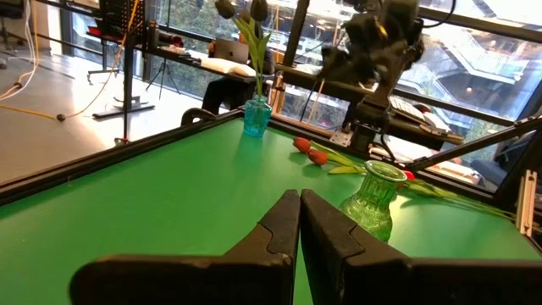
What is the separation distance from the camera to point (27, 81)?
3.360m

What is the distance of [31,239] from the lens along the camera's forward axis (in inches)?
11.33

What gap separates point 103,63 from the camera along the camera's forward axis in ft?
12.399

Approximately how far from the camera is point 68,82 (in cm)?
366.1

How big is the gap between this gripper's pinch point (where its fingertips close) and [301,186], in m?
0.433

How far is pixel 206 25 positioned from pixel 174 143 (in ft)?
11.488

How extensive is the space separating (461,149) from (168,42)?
274.0 cm

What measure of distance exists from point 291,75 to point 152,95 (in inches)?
131.18

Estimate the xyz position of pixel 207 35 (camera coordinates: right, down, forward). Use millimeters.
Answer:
(-878, -1595, 3604)

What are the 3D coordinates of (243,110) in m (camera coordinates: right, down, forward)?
(-0.094, -0.141, 0.857)

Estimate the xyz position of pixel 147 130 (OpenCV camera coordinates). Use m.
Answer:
(-1.329, -0.264, 2.886)

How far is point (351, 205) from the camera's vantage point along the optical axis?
0.355m

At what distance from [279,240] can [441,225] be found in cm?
58.5

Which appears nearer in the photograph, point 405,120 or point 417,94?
point 405,120

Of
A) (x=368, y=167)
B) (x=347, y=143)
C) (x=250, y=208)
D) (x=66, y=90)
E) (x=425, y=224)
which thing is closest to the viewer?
(x=368, y=167)

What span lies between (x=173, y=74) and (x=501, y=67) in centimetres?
391.5

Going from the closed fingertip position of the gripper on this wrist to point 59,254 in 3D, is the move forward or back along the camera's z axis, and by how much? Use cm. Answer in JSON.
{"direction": "forward", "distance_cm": 17.0}

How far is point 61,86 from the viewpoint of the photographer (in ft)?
11.406

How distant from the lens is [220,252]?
1.100ft

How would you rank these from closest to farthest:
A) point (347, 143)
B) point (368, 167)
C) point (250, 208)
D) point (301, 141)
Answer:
1. point (368, 167)
2. point (250, 208)
3. point (301, 141)
4. point (347, 143)

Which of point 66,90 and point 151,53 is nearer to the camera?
point 151,53

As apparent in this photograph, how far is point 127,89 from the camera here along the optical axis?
287.6cm

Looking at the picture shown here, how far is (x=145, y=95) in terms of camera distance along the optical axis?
384.7 cm

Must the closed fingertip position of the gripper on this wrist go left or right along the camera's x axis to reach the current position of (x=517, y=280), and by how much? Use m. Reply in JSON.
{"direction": "right", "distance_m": 0.022}

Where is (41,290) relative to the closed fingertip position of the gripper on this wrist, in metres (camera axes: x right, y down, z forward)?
(-0.219, 0.102, 0.135)

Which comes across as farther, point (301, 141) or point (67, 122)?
point (67, 122)

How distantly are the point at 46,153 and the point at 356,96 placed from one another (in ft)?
7.784
